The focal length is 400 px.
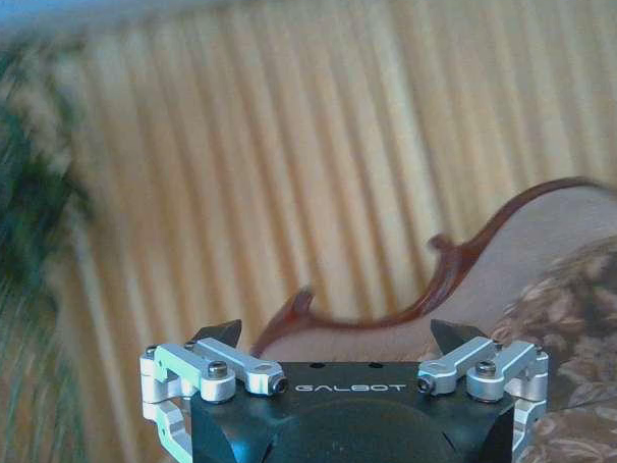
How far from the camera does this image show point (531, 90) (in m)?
2.109

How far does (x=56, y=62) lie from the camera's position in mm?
2016

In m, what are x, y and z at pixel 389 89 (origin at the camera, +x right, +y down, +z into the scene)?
(0.415, -0.727, 2.044)

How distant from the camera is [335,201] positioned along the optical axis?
2.059 meters

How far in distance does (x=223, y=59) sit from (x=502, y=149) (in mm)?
1526

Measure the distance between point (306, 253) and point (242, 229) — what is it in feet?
1.142

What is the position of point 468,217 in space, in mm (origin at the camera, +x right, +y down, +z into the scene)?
(849, -73, 2101)

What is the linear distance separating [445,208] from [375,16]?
1.053 meters

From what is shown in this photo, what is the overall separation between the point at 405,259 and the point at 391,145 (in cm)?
58.7

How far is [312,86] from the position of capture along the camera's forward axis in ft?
6.751

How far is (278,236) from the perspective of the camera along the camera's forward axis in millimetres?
2053

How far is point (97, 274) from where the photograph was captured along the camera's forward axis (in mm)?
2021

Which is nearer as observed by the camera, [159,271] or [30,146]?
[30,146]

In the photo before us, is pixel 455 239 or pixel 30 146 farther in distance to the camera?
pixel 455 239

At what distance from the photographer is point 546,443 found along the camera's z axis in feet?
3.328

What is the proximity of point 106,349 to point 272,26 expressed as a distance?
6.015 feet

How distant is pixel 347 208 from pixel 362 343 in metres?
0.787

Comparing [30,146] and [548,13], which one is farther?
[548,13]

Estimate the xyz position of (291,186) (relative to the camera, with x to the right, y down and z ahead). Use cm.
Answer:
(-8.5, -23.1, 205.4)

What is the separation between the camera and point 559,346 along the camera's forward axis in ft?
3.993

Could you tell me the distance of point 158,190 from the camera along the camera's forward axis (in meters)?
2.039
